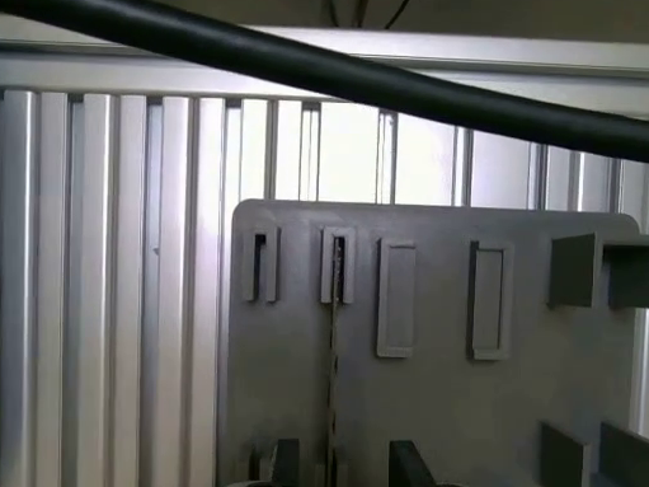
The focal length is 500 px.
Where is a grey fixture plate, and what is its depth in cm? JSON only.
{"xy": [283, 412], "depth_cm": 25.2}
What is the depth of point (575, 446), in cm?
22.3
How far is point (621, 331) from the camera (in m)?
0.255
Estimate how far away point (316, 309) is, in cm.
25.1
